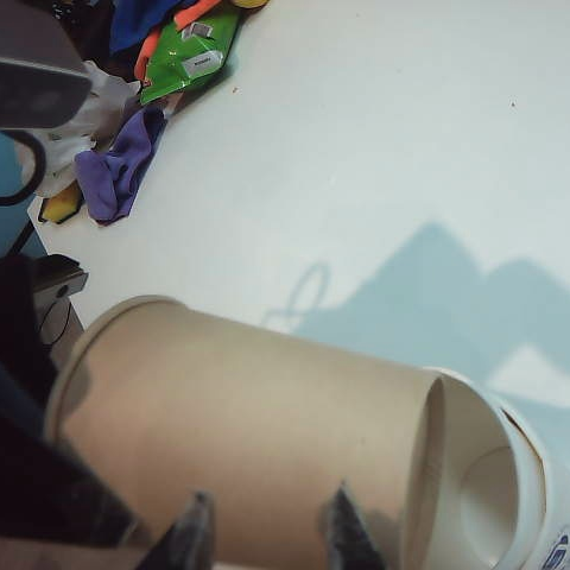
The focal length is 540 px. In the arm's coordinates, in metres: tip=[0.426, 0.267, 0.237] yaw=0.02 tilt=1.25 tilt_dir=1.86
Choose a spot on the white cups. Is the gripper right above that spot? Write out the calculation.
White cups: at (532, 499)
Where the gripper would land: (378, 526)
Gap right in the image: about 0.011 m
Gap up in the image: about 0.018 m
Image right, in the arm's axes = (cos(yaw), sin(yaw)) = (cos(0.02), sin(0.02)) = (1.000, 0.020)
Image up, in the arm's axes = (-sin(yaw), cos(yaw)) = (-0.020, 1.000)
Move = gap right * image right + gap up * image up = 0.011 * (1.000, 0.020) + 0.018 * (-0.020, 1.000) = (0.011, 0.018) m
Target = tip + move = (0.426, 0.267) + (0.011, 0.018) = (0.437, 0.285) m
Distance to move = sqrt(0.011^2 + 0.018^2) = 0.021 m
Lined up (within 0.02 m)? 0.021 >= 0.02, so no
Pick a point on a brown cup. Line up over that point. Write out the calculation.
Brown cup: at (248, 420)
Where the gripper would land: (378, 526)
Gap right in the image: about -0.025 m
Gap up in the image: about 0.022 m
Image right, in the arm's axes = (cos(yaw), sin(yaw)) = (cos(0.02), sin(0.02)) = (1.000, 0.020)
Image up, in the arm's axes = (-sin(yaw), cos(yaw)) = (-0.020, 1.000)
Move = gap right * image right + gap up * image up = -0.025 * (1.000, 0.020) + 0.022 * (-0.020, 1.000) = (-0.025, 0.021) m
Target = tip + move = (0.426, 0.267) + (-0.025, 0.021) = (0.401, 0.288) m
Distance to move = sqrt((-0.025)^2 + 0.021^2) = 0.033 m
Lined up already (within 0.02 m)? 0.033 >= 0.02, so no
